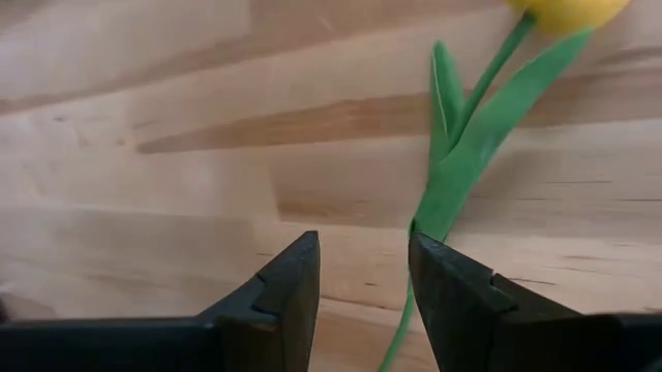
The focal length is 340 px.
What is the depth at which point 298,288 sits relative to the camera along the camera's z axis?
7.1 centimetres

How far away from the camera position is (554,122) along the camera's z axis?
12.2 cm

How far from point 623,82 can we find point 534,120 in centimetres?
2.8

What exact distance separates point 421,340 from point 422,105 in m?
0.12

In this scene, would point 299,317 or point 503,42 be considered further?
point 503,42

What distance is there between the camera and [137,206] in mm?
259

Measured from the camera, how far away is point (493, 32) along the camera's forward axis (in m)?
0.12

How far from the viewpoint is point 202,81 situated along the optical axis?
194 mm

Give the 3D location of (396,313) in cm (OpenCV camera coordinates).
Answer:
(3.1, 6.8, 17.8)

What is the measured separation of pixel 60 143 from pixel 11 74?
7.6 cm

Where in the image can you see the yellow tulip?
(564,10)

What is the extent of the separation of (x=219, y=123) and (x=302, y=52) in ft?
0.23

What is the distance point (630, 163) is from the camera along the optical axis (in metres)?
0.12

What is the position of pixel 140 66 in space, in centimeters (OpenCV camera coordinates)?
(-12.7, -7.7, 21.4)

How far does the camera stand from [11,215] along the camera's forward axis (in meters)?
0.38

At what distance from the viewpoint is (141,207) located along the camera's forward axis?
0.26 m

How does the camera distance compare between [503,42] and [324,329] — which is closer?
[503,42]

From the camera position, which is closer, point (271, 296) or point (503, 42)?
point (271, 296)
